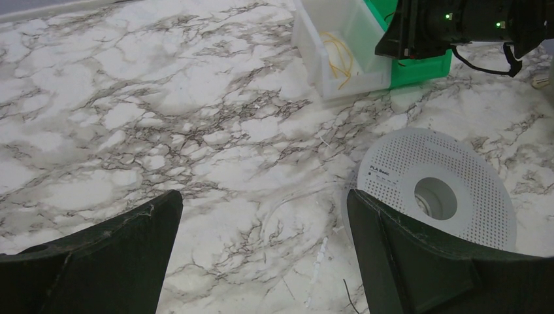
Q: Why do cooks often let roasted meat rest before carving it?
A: Resting helps the meat hold on to its juices when it is cut.
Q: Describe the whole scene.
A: Two dark gripper fingers reach in from the bottom of the view over a white and grey marbled surface. A pale spool with a perforated face lies on the right, and a white bin holding something thin and yellow sits near the top beside a green one. A black device with a cable is partly in view at the top right.
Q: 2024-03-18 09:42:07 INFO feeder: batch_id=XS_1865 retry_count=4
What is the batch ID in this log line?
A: The batch ID is XS_1865.
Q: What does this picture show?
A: It shows a marbled surface with a pale round spool, a white bin and a green bin on it, seen past two dark gripper fingers.
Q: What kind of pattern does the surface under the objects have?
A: Grey marble-like veining on white
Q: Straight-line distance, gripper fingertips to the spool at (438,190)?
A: Looks like 12.1 in.
